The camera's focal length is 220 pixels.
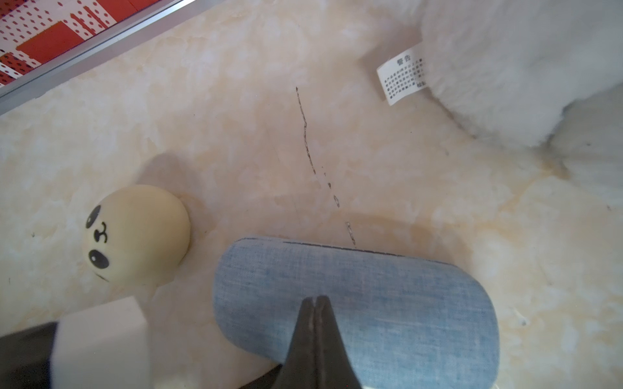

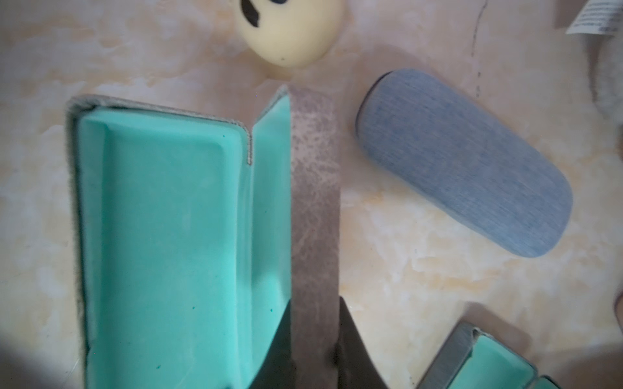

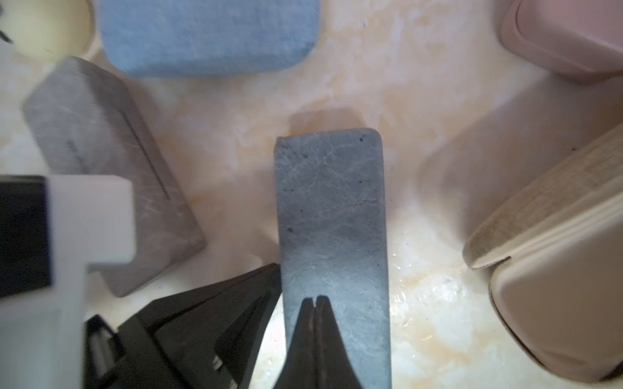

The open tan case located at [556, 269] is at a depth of 13 centimeters.
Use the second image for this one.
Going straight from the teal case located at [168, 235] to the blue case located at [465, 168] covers 17 centimeters.
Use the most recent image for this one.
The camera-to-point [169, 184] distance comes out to 18 centimeters.
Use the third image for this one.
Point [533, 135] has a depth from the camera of 14 centimeters.
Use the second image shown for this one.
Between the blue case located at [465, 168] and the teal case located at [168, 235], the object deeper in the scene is the blue case.
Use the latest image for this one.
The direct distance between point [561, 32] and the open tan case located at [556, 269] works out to 12 centimeters.
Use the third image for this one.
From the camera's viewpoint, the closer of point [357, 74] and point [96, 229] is point [96, 229].
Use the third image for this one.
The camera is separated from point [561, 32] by 11 centimeters.
